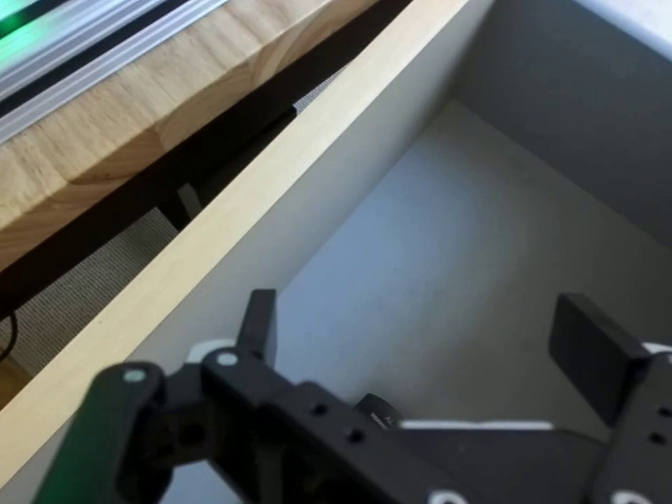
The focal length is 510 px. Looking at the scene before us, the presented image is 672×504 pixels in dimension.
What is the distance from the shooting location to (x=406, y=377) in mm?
423

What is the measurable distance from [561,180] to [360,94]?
0.924 ft

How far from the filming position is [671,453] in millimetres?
83

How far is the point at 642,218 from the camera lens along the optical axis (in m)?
0.461

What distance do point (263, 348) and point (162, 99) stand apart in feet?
0.596

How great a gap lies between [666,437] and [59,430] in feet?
0.753

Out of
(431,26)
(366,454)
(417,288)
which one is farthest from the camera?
(417,288)

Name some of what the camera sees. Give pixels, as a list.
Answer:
- remote [379,410]

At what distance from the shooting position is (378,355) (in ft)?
1.398

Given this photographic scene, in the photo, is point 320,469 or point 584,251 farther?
point 584,251

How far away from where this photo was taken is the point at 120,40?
256mm

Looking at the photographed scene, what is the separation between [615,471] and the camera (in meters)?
0.076

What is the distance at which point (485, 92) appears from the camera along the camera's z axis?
0.472 m

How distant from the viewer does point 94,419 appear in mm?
92

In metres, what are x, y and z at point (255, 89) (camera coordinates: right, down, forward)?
(-0.051, -0.102, 0.321)

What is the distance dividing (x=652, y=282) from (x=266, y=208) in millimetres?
374

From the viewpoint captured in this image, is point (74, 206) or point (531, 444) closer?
point (531, 444)

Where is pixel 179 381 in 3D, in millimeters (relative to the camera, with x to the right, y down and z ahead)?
(-35, 29, 113)
